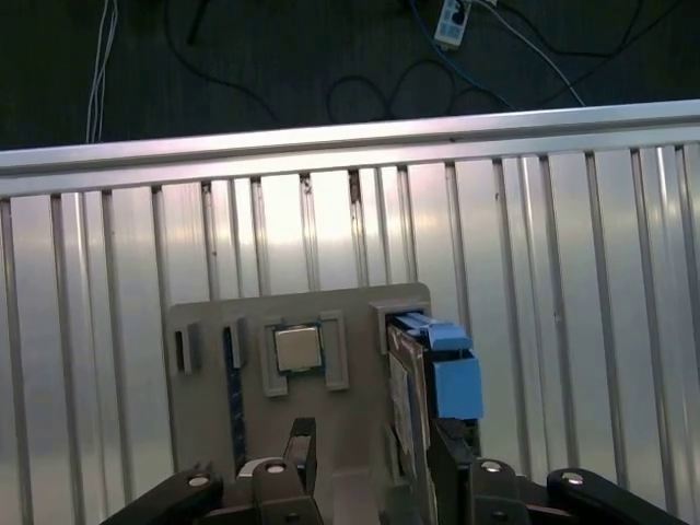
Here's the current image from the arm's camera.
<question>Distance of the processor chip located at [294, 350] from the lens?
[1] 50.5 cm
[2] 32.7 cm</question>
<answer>2</answer>
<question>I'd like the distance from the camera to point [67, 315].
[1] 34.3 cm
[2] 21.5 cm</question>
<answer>1</answer>
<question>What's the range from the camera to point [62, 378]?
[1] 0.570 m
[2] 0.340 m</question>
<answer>2</answer>
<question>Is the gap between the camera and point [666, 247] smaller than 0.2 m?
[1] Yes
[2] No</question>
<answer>2</answer>
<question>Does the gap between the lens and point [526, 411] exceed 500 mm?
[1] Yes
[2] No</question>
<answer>2</answer>
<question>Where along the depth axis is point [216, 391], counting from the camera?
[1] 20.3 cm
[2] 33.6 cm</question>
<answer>2</answer>
